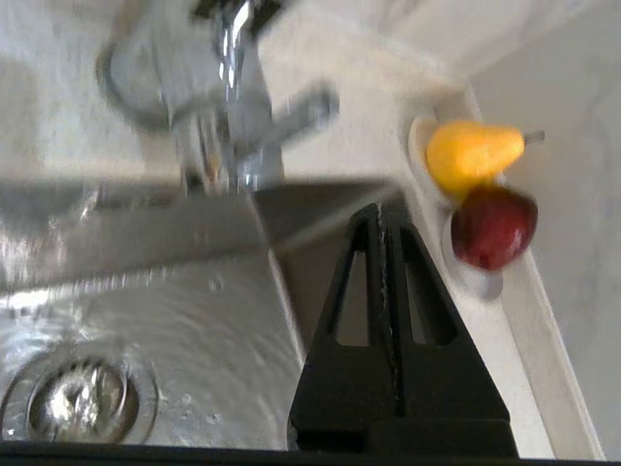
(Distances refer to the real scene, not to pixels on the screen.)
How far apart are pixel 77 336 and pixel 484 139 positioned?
44.0cm

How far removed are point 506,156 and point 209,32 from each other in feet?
1.128

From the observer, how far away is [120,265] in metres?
0.389

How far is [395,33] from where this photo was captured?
387mm

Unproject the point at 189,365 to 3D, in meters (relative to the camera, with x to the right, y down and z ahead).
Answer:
(-0.126, 0.139, 0.448)

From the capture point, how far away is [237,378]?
0.478 metres

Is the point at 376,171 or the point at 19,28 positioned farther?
the point at 376,171

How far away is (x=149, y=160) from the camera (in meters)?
0.248

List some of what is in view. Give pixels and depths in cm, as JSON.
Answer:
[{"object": "sink", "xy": [117, 310], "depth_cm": 41.6}, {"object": "tap", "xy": [234, 98], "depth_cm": 21.1}]

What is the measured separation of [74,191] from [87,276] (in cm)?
17.9

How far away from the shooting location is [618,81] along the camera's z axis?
0.414m

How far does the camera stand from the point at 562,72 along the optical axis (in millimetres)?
450

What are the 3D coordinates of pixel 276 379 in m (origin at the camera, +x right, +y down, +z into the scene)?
(-0.040, 0.177, 0.510)

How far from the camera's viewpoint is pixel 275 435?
486mm

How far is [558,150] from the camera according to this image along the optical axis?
1.497ft

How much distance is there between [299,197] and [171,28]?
0.185 metres

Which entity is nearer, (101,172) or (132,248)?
(101,172)

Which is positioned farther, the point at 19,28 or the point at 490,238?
the point at 490,238
